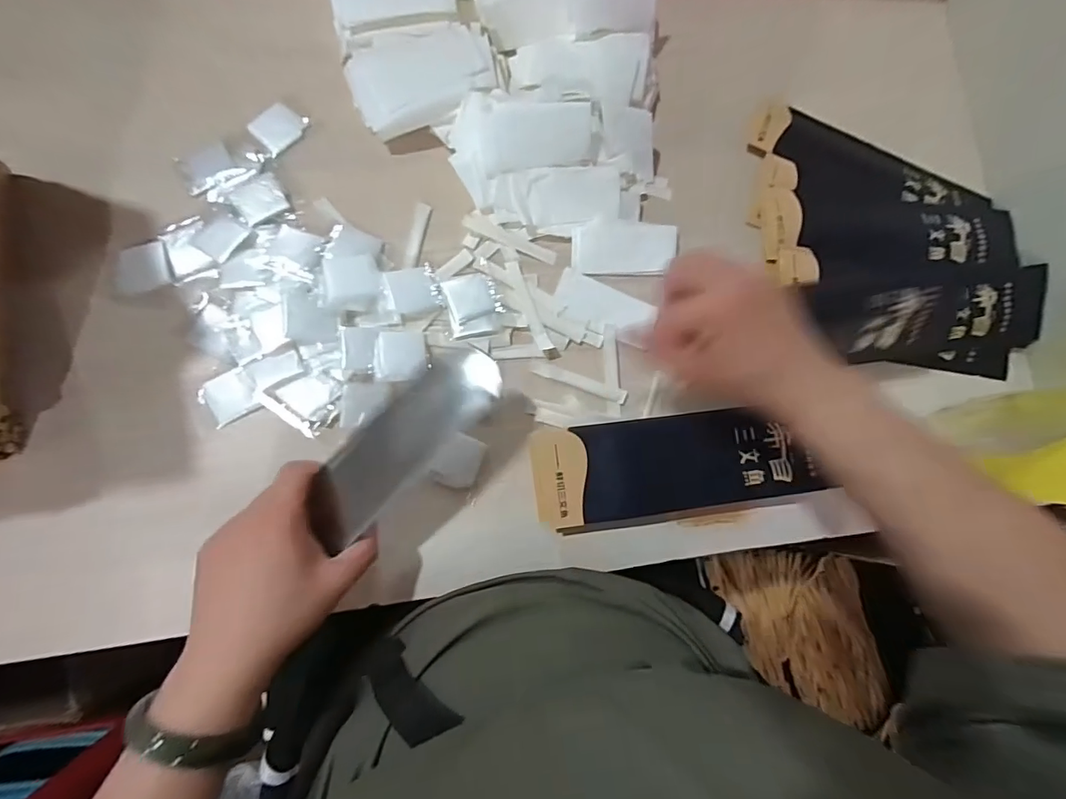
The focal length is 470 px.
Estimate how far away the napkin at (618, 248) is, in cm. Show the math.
Endpoints: (571, 248), (677, 248)
Actual size ≈ 10.1 cm
Size in the image = 677 - 571 = 106 px
Distance = focal length × actual size / size in the image = 470 × 10.1 / 106 = 44.8 cm
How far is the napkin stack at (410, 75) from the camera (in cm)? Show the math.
Endpoints: (353, 101), (491, 53)
Actual size ≈ 13.1 cm
Size in the image = √((491 - 353)² + (101 - 53)²) = 146 px
Distance = focal length × actual size / size in the image = 470 × 13.1 / 146 = 42.2 cm
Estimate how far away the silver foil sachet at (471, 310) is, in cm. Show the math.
Endpoints: (464, 275), (480, 336)
Actual size ≈ 5.7 cm
Size in the image = √((480 - 464)² + (336 - 275)²) = 63 px
Distance = focal length × actual size / size in the image = 470 × 5.7 / 63 = 42.5 cm
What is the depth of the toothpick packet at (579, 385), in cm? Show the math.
Endpoints: (530, 365), (626, 398)
Actual size ≈ 9.2 cm
Size in the image = √((626 - 530)² + (398 - 365)²) = 102 px
Distance = focal length × actual size / size in the image = 470 × 9.2 / 102 = 42.4 cm
